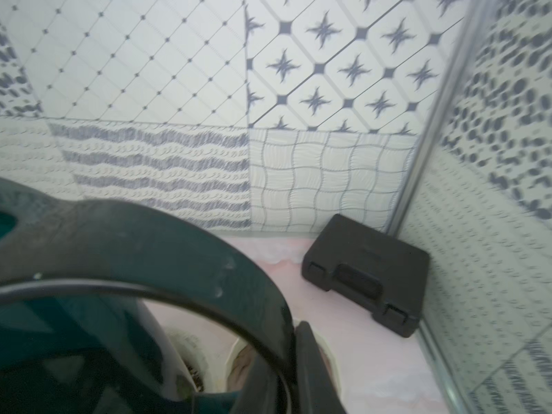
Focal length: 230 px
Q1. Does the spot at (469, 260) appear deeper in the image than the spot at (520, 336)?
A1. yep

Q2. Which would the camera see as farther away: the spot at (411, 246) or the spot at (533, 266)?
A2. the spot at (411, 246)

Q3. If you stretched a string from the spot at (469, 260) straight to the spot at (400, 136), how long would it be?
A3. 27 cm

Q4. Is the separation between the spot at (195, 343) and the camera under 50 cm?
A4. yep

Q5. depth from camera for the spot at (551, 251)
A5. 28 cm

